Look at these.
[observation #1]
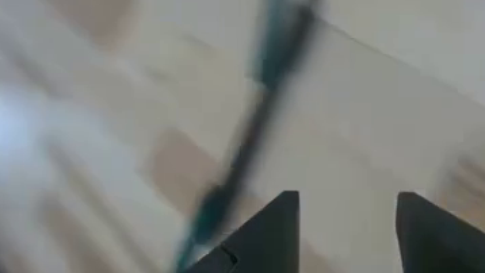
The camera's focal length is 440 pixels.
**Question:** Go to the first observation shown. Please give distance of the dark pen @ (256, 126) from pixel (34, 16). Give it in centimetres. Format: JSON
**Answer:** {"value_cm": 24.3}

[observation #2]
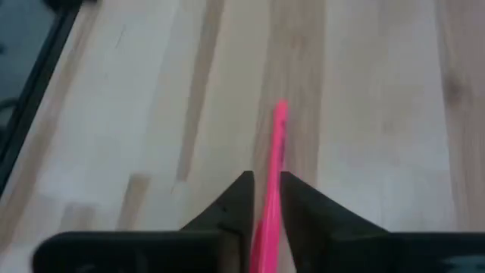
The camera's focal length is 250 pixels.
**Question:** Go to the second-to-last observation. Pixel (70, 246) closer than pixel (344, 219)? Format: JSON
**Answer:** {"value": false}

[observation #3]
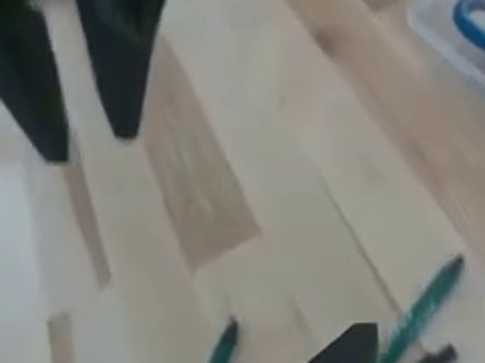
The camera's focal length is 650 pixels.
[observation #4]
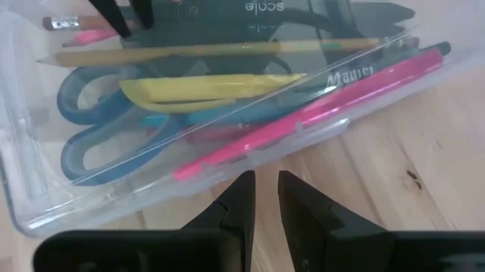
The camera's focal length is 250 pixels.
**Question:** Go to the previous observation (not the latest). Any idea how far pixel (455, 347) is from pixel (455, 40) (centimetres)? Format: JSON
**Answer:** {"value_cm": 20.2}

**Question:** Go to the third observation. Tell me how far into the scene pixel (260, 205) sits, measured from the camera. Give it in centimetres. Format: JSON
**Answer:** {"value_cm": 38.1}

